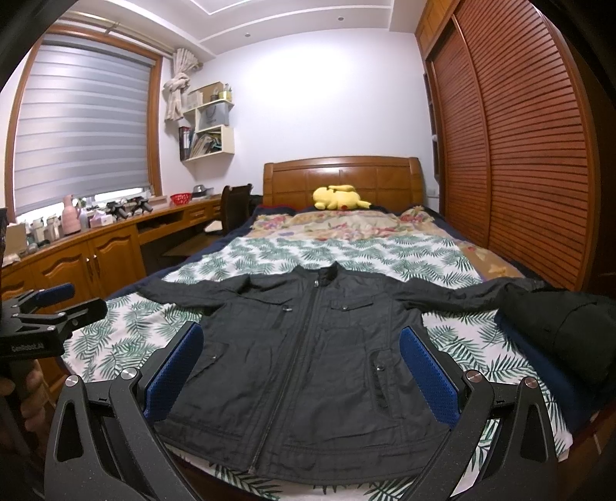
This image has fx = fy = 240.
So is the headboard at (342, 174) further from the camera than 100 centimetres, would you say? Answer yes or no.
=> yes
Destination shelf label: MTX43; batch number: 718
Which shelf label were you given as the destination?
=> The destination shelf label is MTX43.
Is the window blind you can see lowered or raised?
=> Mostly lowered
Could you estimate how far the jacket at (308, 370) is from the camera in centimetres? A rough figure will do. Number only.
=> 37
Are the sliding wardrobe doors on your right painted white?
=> No, they're reddish-brown.
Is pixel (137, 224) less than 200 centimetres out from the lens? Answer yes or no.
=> yes
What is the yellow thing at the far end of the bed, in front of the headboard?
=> It is a yellow plush toy.
